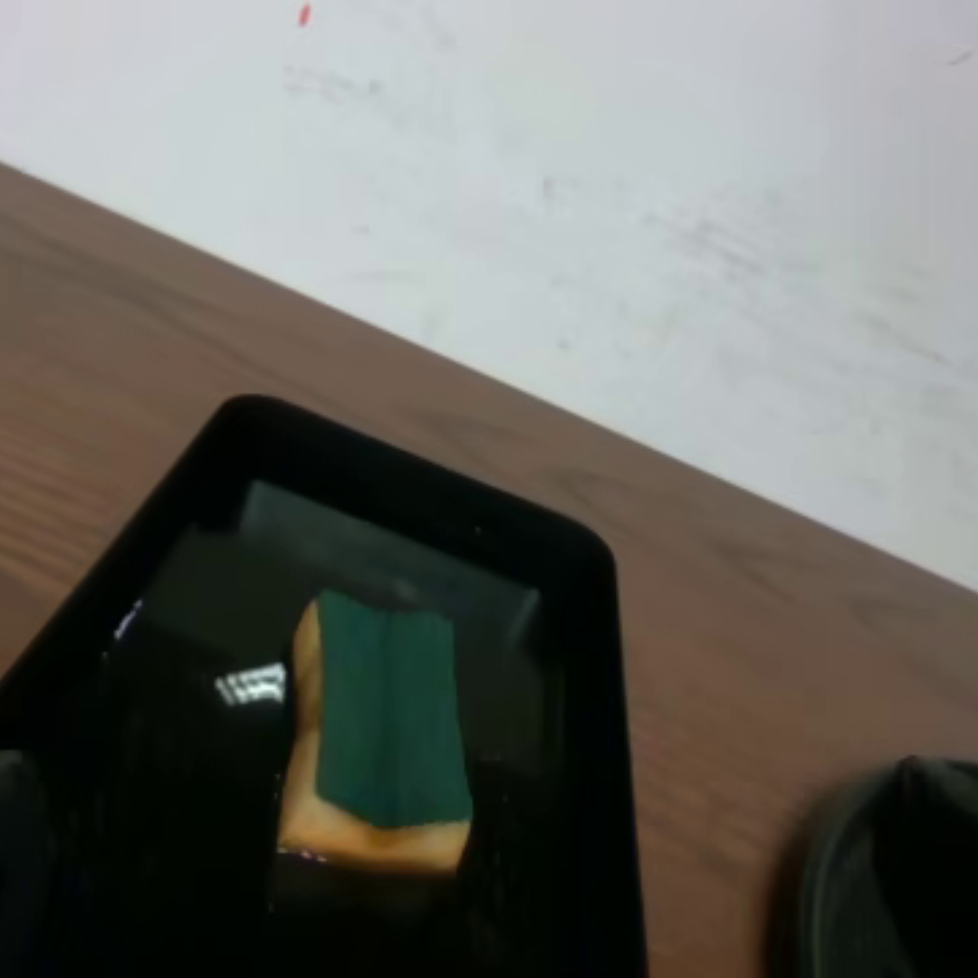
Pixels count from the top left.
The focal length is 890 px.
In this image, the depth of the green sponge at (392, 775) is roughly 27.2 cm.
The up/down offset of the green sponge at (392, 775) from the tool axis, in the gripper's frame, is 12.6 cm down.
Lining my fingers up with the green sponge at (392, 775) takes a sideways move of 2.1 cm to the left.
